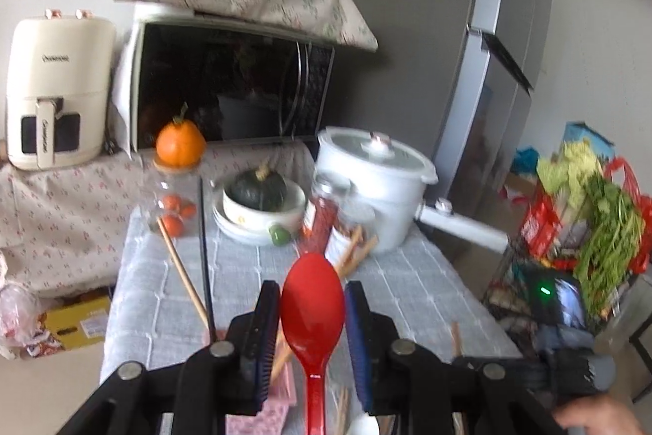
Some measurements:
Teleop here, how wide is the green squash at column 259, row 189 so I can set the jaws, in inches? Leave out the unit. 3.7
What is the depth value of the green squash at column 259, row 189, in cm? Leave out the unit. 51.0
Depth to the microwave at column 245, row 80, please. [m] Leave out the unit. 0.567
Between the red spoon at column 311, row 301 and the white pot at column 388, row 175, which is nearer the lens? red spoon
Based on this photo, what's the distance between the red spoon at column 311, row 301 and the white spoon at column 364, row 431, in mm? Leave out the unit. 255
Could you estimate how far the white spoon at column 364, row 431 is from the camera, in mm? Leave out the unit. 263
